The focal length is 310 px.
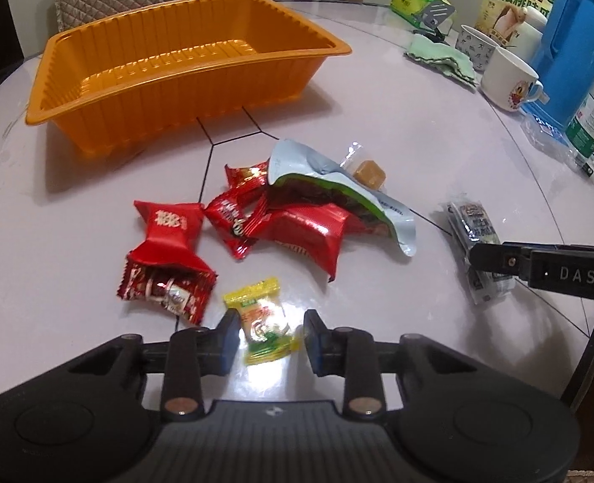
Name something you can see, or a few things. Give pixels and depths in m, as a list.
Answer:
- yellow candy (264, 320): 0.165 m
- table (50, 209): 0.189 m

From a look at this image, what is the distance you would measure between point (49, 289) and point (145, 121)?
0.498 feet

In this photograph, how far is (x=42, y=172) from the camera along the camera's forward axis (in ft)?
0.671

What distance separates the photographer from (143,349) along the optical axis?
8.7cm

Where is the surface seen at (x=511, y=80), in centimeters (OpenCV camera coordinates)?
(33.2, -24.0, 34.7)

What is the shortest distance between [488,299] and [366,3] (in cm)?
74.3

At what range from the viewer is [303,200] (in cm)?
18.7

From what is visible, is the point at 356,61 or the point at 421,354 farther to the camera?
the point at 356,61

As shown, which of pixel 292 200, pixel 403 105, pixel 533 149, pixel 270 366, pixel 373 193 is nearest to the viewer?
pixel 270 366

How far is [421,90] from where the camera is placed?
36.4cm

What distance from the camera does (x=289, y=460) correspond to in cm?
4.6

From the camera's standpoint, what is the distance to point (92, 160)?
219 millimetres

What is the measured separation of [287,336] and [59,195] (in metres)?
0.206

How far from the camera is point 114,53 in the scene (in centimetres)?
28.1

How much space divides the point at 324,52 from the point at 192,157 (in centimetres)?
14.2

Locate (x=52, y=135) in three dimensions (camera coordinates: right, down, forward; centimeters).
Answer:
(-23.9, -10.6, 22.8)

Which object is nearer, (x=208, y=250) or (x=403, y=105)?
(x=208, y=250)

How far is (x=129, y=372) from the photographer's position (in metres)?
0.070
